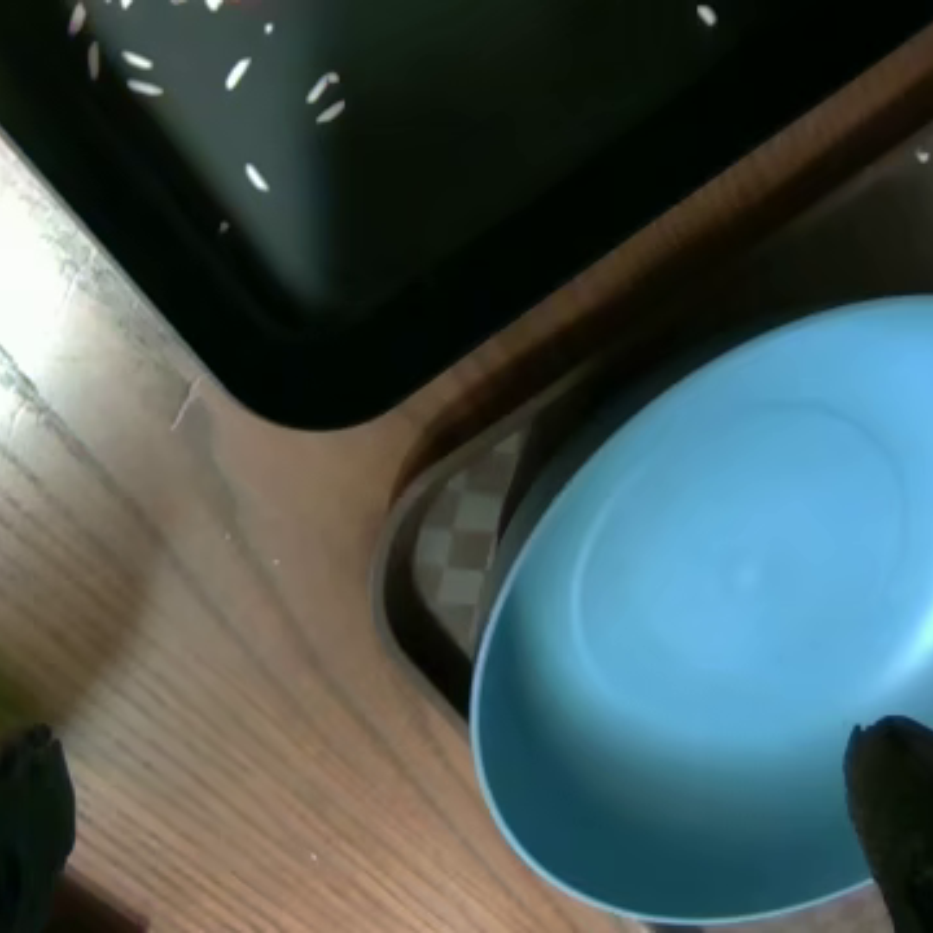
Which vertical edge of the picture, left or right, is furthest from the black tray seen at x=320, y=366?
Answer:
right
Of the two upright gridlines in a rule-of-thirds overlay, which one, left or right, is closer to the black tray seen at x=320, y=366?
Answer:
left
